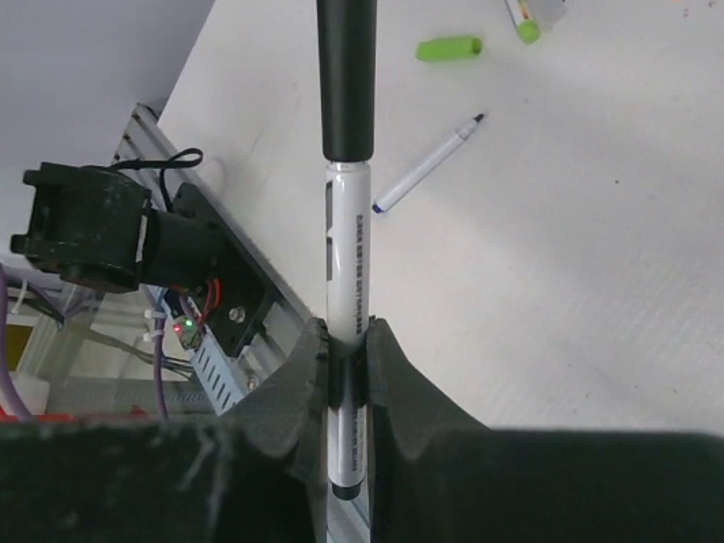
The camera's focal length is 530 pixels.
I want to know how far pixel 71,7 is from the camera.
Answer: Looks like 0.572 m.
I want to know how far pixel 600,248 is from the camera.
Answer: Looks like 0.247 m.
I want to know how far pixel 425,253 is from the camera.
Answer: Looks like 0.315 m.
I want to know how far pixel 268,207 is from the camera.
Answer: Looks like 0.431 m.
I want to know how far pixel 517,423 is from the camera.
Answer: Looks like 0.257 m.
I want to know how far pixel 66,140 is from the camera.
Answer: Looks like 0.643 m.
